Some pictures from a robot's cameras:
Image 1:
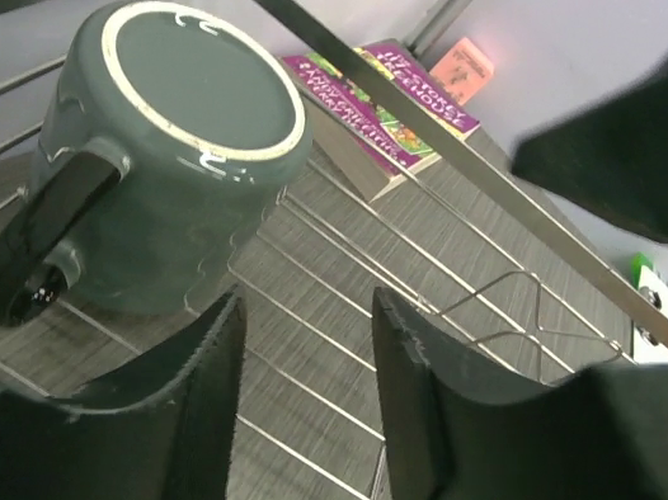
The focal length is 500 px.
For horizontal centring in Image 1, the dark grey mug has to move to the right.
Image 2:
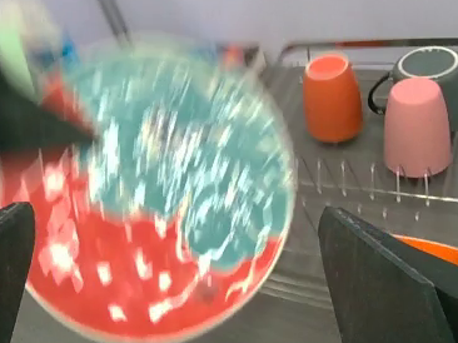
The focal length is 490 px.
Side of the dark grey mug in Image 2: right.
